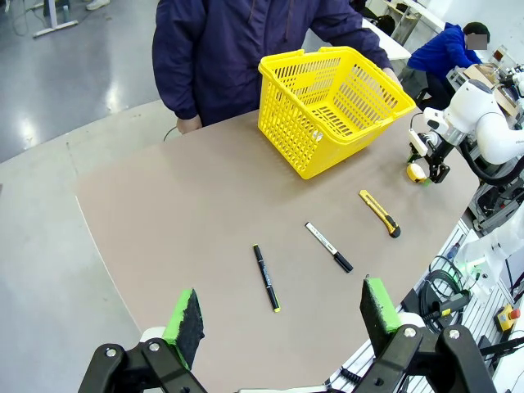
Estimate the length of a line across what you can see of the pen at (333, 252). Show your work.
Actual size ≈ 13.7 cm
Edges: (306, 222), (350, 270)
Size in the image = √((350 − 306)² + (270 − 222)²) = 65 px
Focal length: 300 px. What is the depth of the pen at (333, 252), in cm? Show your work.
Depth = focal length × actual size / size in the image = 300 × 13.7 / 65 = 63.2 cm
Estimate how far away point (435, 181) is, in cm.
72.1
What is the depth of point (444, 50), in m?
2.022
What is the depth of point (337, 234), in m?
0.631
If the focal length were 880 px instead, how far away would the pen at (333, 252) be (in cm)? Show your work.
Depth = focal length × actual size / size in the image = 880 × 13.7 / 65 = 185.5 cm
